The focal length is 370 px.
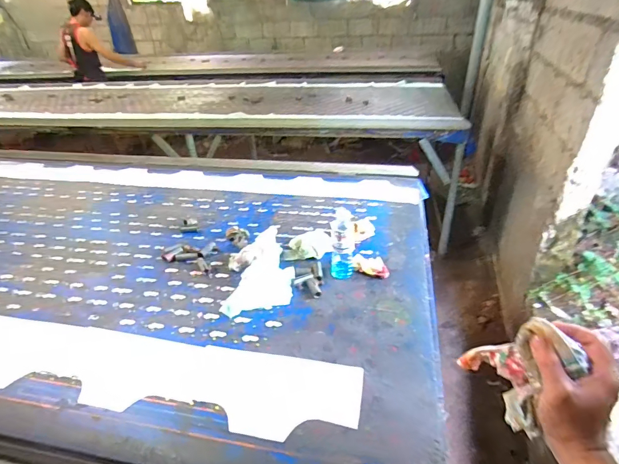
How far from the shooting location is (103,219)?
52.89 inches

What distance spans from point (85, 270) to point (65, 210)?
50.3cm

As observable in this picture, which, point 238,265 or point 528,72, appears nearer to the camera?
point 238,265

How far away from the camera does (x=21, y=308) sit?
960mm

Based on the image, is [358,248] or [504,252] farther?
[504,252]

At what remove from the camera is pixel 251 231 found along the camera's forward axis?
1230mm

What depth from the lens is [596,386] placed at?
0.40m

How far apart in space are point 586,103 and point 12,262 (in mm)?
2059

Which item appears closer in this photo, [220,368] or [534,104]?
[220,368]

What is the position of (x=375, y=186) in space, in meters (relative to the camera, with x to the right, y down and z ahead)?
(0.273, -0.187, 1.520)

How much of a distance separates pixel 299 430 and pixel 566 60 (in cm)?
196.1

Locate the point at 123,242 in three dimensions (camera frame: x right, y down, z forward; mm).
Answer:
(-602, 34, 1198)

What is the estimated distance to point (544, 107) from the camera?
1.87 meters

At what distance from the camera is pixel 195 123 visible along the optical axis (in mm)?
2604

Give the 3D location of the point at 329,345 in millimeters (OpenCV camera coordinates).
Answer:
(43, 242, 790)

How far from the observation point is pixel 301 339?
808 millimetres

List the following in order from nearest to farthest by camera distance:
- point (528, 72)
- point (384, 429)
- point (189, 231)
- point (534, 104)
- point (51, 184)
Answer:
1. point (384, 429)
2. point (189, 231)
3. point (51, 184)
4. point (534, 104)
5. point (528, 72)

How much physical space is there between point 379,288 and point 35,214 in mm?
1343

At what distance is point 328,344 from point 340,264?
10.38 inches

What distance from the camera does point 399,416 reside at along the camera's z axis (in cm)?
65.2

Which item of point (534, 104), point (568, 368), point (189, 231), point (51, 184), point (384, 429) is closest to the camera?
point (568, 368)

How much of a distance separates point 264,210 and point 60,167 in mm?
1234

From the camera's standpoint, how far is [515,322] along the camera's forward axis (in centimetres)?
183.9
